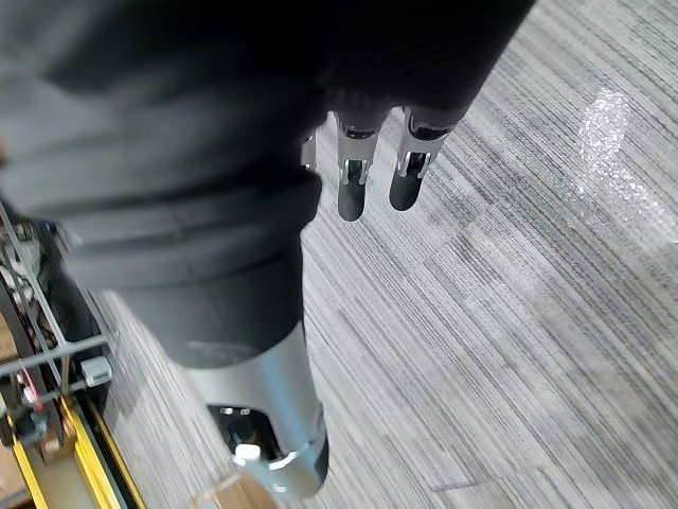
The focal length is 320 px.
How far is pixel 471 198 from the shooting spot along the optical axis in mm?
601

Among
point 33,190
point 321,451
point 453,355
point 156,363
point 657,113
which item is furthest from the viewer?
point 156,363

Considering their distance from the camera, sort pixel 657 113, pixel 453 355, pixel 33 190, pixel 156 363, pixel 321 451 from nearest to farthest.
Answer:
pixel 33 190 → pixel 321 451 → pixel 657 113 → pixel 453 355 → pixel 156 363

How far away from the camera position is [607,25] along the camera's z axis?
0.47 metres

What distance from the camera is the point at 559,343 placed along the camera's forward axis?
0.56 m

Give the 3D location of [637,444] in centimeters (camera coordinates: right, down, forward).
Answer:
(50.5, 29.4, 51.8)

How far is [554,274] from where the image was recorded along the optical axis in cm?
55.0

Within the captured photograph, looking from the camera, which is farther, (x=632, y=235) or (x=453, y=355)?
(x=453, y=355)

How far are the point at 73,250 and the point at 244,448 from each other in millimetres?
64

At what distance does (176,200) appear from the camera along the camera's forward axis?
5.5cm

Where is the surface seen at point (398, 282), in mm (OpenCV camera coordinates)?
(150, 36, 704)

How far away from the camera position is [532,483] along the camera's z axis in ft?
2.00

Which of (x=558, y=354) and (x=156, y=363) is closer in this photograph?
(x=558, y=354)

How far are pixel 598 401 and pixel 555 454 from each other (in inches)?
4.80

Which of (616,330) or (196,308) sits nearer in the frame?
(196,308)

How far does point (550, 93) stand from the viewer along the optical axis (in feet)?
1.70

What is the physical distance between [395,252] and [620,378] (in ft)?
1.40

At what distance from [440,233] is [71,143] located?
0.65m

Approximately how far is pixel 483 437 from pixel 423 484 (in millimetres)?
234

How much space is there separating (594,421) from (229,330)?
0.72 meters

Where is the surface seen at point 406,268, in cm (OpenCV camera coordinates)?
(16.2, 0.5, 68.6)

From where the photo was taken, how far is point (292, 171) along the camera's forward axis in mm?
63

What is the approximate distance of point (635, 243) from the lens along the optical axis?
479mm
